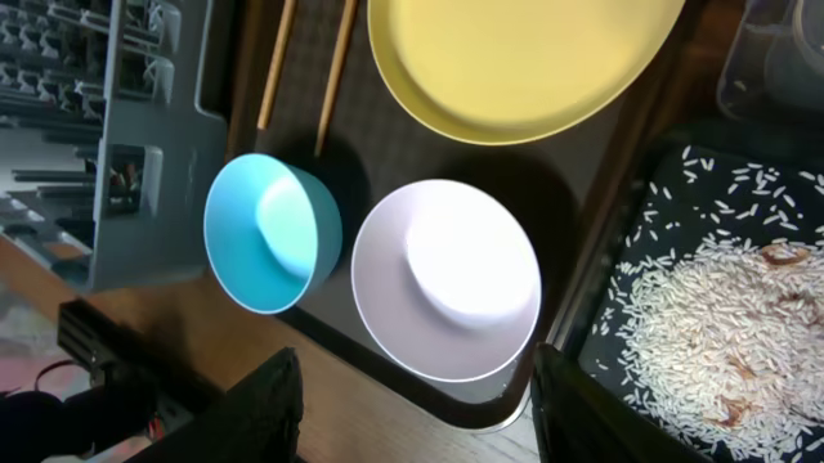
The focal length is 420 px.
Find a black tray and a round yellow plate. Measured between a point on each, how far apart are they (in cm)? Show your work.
Black tray: at (737, 143), depth ≈ 21.0 cm
Round yellow plate: at (502, 68), depth ≈ 26.2 cm
Difference in the image plane ≈ 12.2 cm
Depth difference = 26.2 − 21.0 = 5.2 cm
Straight-line distance = √(difference in the image plane² + depth difference²) = √(12.2² + 5.2²) = 13.3 cm
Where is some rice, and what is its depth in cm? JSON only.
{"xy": [722, 328], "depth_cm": 21.3}
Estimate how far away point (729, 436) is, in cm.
22.3
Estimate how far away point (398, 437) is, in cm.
32.6
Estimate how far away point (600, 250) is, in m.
0.242
